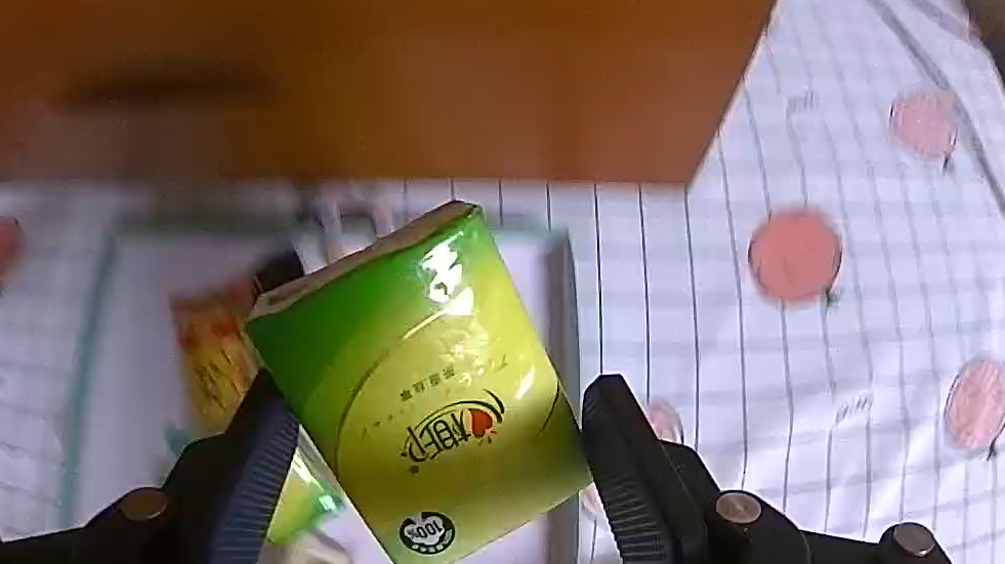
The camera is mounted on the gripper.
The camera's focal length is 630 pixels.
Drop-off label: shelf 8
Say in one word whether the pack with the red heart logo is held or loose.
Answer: Held
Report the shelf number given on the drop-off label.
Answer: The drop-off label gives shelf 8.
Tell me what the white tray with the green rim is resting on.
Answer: The tray is resting on a white checked cloth with pinkish-red round spots.
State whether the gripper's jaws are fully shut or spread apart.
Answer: Spread apart, around an item
